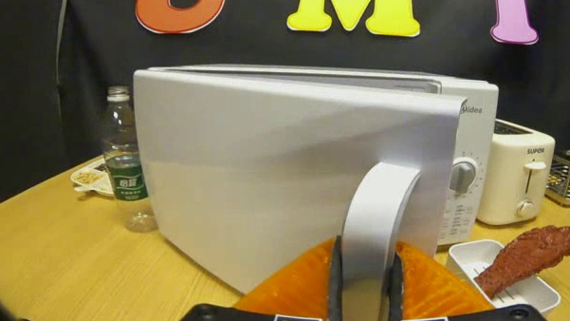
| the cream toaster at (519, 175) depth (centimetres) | 32.1 |
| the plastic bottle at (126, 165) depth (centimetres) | 36.0 |
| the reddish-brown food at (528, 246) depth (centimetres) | 22.2 |
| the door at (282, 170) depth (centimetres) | 16.9 |
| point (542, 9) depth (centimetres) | 51.6 |
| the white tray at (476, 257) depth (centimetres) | 29.2 |
